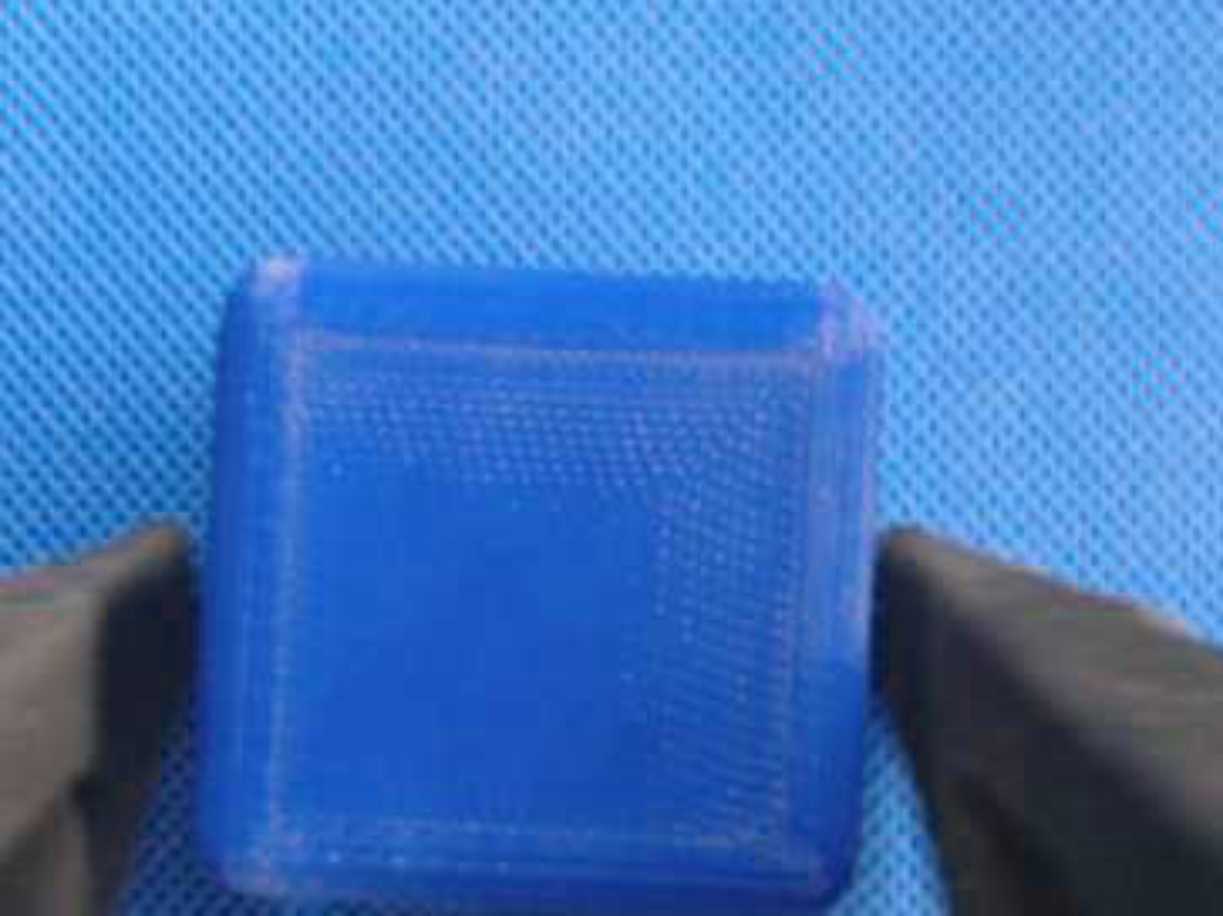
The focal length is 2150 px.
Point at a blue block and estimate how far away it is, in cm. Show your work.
Location: (544, 607)
Edge pixels: (199, 576), (869, 607)
Size in the image = sqrt((869 - 199)**2 + (607 - 576)**2) = 671 px
Physical size ~ 4.3 cm
Distance from the camera = focal length * physical size / size in the image = 2150 * 4.3 / 671 = 13.8 cm
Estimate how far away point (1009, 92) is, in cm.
18.0
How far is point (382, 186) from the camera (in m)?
0.180
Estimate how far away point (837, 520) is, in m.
0.138
